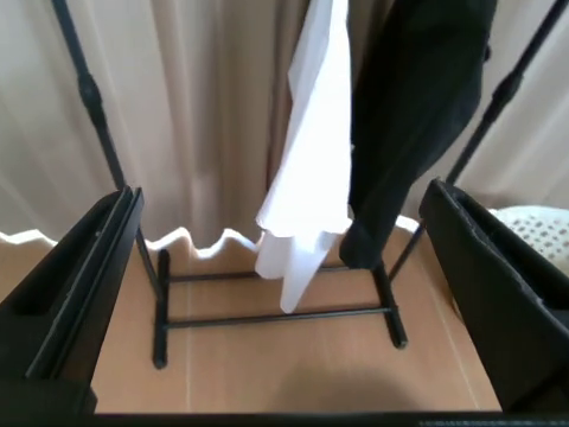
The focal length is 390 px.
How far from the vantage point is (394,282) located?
1.38m

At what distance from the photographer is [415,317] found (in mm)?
1311

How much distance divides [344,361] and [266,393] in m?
0.26

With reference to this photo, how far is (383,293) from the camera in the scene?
1.33 m

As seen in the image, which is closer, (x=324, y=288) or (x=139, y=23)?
(x=139, y=23)

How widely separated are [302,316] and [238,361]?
24.7 centimetres

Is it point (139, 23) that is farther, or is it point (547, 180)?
point (547, 180)

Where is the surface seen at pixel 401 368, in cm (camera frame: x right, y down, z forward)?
(35.1, 47.1, 120.3)

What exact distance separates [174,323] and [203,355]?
15.0 centimetres

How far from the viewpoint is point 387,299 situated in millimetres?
1313

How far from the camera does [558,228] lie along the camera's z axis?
1.27 m

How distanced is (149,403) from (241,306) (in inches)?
16.25

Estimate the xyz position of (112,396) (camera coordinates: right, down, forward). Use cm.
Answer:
(-53.0, 56.2, 113.0)

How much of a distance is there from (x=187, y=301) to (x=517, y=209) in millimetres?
1123

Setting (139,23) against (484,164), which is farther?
(484,164)

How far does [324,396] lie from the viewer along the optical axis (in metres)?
1.14

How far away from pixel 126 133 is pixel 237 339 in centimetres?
72.2

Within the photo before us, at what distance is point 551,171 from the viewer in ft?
4.39

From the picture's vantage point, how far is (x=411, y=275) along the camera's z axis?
140.9cm

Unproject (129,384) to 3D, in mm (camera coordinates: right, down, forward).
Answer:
(-482, 533, 1153)

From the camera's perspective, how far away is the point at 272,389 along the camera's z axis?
1147 millimetres
